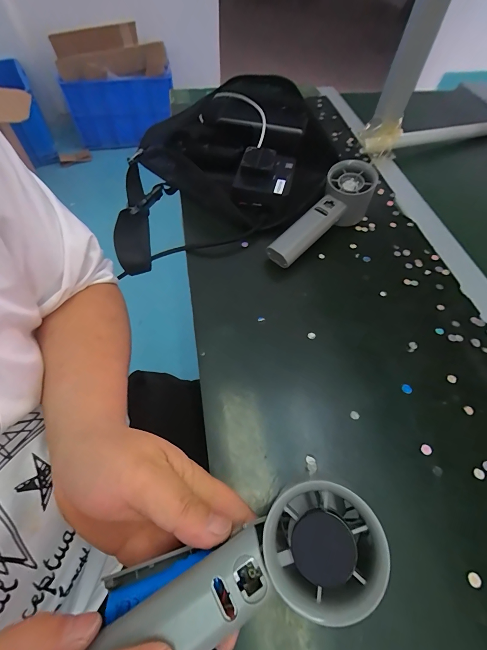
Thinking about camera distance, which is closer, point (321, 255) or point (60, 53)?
point (321, 255)

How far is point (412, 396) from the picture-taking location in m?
0.28

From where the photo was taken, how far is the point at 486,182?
571mm

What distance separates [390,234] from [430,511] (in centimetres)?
30.7

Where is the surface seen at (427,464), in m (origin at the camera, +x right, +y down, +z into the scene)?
(0.146, 0.111, 0.247)

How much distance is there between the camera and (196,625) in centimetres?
14.0

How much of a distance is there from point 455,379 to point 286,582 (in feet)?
0.78

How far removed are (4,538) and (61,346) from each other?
143mm

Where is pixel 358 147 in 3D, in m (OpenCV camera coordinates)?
(0.189, -0.291, 0.508)

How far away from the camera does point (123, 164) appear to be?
6.143 feet

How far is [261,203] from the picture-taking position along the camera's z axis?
1.302ft

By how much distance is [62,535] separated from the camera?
0.829ft

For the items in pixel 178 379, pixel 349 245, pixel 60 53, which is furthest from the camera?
pixel 60 53

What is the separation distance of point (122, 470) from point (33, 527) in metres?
0.13

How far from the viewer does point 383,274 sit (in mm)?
358

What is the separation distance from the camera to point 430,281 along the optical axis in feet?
1.17

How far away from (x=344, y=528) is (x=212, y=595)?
2.75 inches

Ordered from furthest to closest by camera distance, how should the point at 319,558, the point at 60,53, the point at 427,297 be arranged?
the point at 60,53 > the point at 427,297 > the point at 319,558

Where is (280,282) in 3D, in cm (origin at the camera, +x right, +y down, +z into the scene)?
(4.1, -4.8, 35.2)

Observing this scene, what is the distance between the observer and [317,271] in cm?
35.9

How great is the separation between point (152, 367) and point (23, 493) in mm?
323

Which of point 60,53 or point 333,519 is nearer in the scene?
point 333,519

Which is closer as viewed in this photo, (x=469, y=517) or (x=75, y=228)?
(x=469, y=517)
